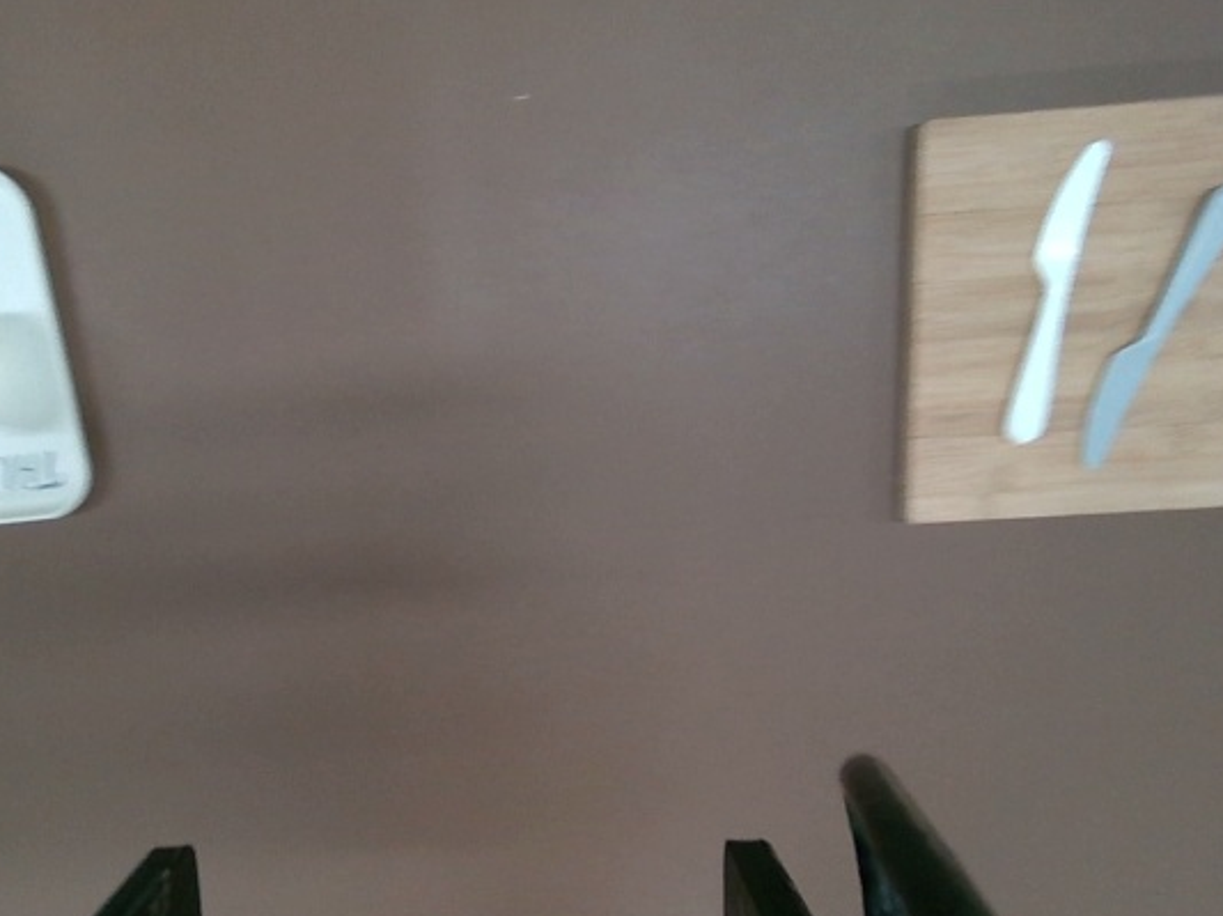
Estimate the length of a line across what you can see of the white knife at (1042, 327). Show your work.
Real size ≈ 16.9 cm
Edges: (1016, 442), (1084, 149)
Apparent size = √((1084 - 1016)² + (442 - 149)²) = 301 px
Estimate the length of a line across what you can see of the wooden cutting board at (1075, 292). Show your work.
Real size ≈ 23.7 cm
Edges: (1075, 109), (1075, 513)
Apparent size = 513 - 109 = 404 px
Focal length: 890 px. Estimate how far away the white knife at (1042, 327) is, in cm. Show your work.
Distance from the camera = focal length · real size / apparent size = 890 · 16.9 / 301 = 50.0 cm
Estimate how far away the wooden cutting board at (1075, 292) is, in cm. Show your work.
Distance from the camera = focal length · real size / apparent size = 890 · 23.7 / 404 = 52.2 cm
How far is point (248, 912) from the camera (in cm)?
66.4
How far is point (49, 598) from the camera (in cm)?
60.8
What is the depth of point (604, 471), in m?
0.572
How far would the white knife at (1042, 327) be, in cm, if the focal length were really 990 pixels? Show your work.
Distance from the camera = focal length · real size / apparent size = 990 · 16.9 / 301 = 55.6 cm
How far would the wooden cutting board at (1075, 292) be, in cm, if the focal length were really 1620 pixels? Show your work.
Distance from the camera = focal length · real size / apparent size = 1620 · 23.7 / 404 = 95.0 cm
